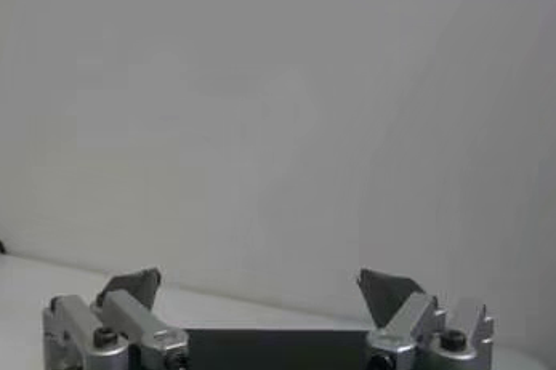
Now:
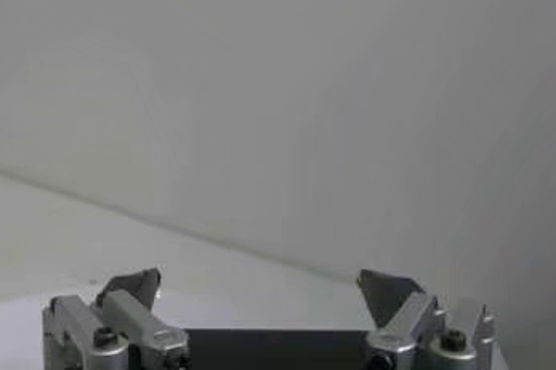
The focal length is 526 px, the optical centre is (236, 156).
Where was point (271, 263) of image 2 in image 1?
[320, 318]
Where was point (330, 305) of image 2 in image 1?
hidden
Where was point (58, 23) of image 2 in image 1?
[91, 115]
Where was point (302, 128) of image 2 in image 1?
[332, 186]
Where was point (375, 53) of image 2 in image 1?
[392, 107]
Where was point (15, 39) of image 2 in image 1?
[51, 134]
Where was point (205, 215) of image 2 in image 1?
[250, 279]
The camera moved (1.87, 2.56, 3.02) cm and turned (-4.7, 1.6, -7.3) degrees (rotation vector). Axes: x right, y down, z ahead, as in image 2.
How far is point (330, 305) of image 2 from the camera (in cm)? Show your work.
In image 1: hidden, so can't triangulate
Depth ≈ 50.0 cm
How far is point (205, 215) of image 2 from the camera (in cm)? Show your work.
In image 1: (250, 279)
Lens distortion: small
With the camera's turn undone = (250, 279) rotated by (4.7, -1.6, 7.3) degrees = (222, 234)
Shift in y = 234 − 215 = 19 px
Pixels from centre = 234 − 156 = 78 px
Depth = (focal length × move down − pixels from centre × move ahead) / shift = (526 × 2.56 − 78 × 3.02) / 19 = (1346.56 − 235.56) / 19 = 1111 / 19 = 58.5 cm
